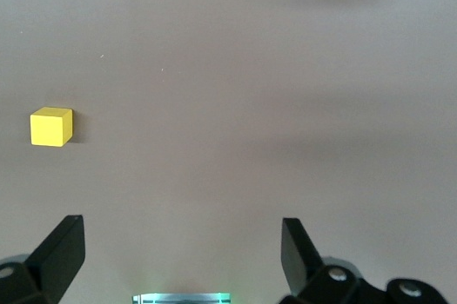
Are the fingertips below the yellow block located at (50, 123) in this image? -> yes
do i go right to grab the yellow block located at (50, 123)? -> no
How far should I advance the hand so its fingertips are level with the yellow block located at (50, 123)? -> 361 mm
